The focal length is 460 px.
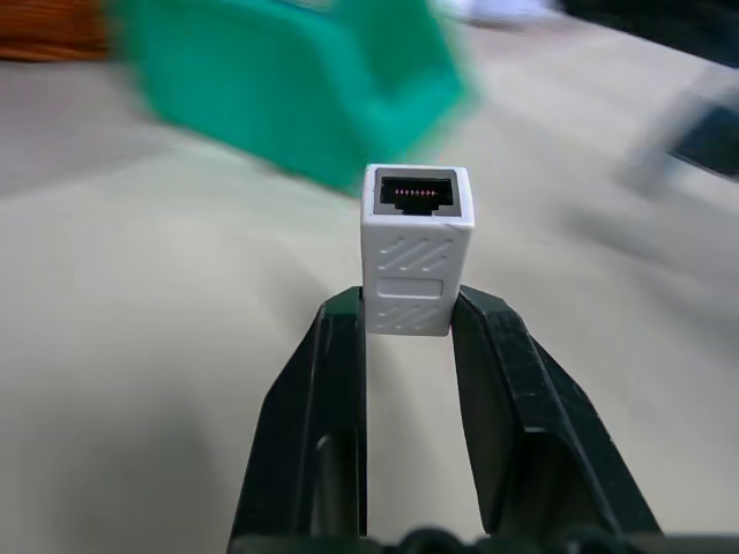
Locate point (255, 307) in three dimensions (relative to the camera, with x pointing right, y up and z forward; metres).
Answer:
(-0.038, -0.010, 0.155)

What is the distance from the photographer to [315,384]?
6.7 cm

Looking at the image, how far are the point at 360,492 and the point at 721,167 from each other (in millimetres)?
194

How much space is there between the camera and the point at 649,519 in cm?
5.6

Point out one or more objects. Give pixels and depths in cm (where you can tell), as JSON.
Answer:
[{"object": "coupler", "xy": [417, 249], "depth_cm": 8.9}, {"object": "bin", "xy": [288, 82]}]

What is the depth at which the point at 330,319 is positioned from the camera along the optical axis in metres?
0.085

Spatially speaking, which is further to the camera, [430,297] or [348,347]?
[430,297]

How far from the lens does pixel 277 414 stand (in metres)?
0.064

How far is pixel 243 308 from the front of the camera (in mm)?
154

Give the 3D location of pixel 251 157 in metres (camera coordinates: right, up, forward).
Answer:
(-0.058, 0.059, 0.226)

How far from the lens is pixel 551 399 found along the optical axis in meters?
0.063

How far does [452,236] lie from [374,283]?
19mm

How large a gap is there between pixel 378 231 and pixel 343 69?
0.114 metres

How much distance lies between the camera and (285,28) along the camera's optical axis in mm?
171

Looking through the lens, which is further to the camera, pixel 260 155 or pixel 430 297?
pixel 260 155

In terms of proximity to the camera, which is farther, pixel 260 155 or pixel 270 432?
pixel 260 155

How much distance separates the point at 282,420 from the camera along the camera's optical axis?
6.3cm
